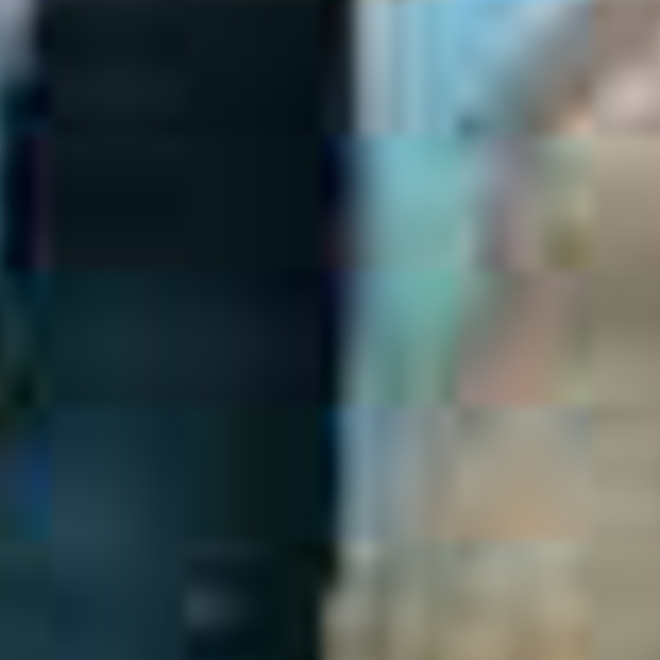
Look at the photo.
Looking through the camera, point (583, 143) is about 330 mm away.
The estimated depth of point (550, 194) from the camera is 326 mm.
The z-distance from the camera to point (634, 143) is 326 mm.
The camera sees point (482, 583) at a depth of 285 mm.
In this image, the depth of point (651, 245) is roughly 313 mm.
From where the picture was taken, point (550, 465) is about 294 mm away.
